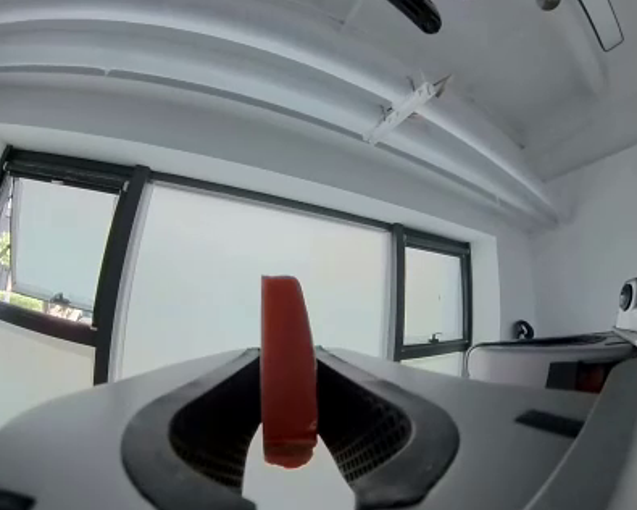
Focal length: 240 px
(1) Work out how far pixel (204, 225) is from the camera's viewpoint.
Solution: 119.4 cm
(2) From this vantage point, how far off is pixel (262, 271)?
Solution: 131.0 cm
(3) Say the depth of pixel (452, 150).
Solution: 119.2 cm
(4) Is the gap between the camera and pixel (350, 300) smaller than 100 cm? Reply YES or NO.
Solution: NO
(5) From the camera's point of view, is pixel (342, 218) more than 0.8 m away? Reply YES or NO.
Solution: YES
